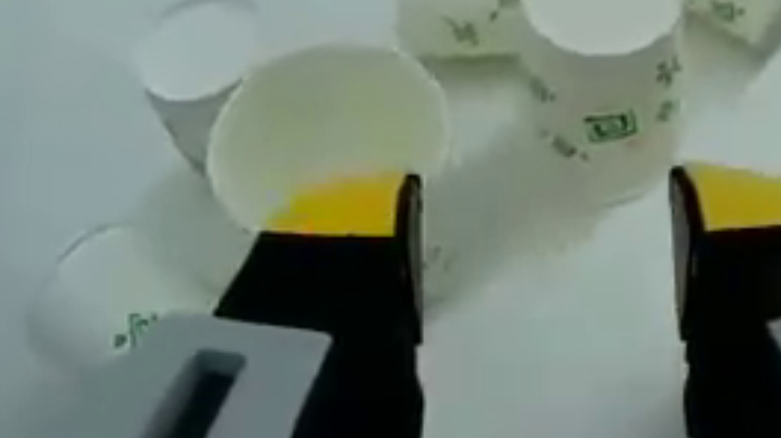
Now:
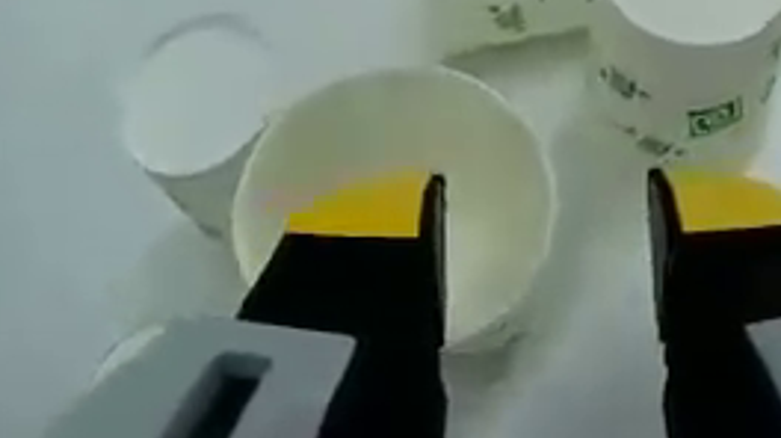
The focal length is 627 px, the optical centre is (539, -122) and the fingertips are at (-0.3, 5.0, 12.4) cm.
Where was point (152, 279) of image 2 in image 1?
[138, 209]
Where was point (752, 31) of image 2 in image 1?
[631, 49]
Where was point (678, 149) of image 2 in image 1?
[582, 152]
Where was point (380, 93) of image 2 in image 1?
[340, 63]
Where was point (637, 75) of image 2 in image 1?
[549, 83]
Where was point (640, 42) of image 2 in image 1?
[548, 54]
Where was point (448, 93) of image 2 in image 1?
[394, 69]
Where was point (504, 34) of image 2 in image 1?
[461, 46]
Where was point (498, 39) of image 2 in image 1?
[458, 51]
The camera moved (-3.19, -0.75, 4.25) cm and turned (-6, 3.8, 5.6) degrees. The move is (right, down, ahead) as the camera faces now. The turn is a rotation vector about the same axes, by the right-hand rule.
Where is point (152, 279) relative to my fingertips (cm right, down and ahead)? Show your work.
Match in image 1: (138, 209)
Lens distortion: too large to triangulate
Depth by eye ~ 16.6 cm
Right of the camera ~ -14.7 cm
Down from the camera ~ 15.2 cm
Offset = (right, down, depth) - fingertips = (-14.7, 15.2, 16.6) - (-0.3, 5.0, 12.4) = (-14.4, 10.2, 4.2) cm
Between the fingers? no
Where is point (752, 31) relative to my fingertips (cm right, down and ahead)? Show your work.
Match in image 1: (631, 49)
Lens distortion: noticeable, but triangulation still works here
With the camera's turn undone = (631, 49) rotated by (6, -3.8, -5.6) degrees = (600, -28)
Disparity in x = 600 - 752 = -152 px
Pixels from centre = 600 - 539 = 61 px
Depth = (focal length * move right - pixels from centre * move ahead) / disparity = (627 * (-3.19) - 61 * 4.25) / (-152) = (-2000.13 - 259.25) / (-152) = -2259.38 / (-152) = 14.9 cm
Right of the camera ~ 5.4 cm
Down from the camera ~ 3.9 cm
Offset = (right, down, depth) - fingertips = (5.4, 3.9, 14.9) - (-0.3, 5.0, 12.4) = (5.7, -1.1, 2.5) cm
Between the fingers? no
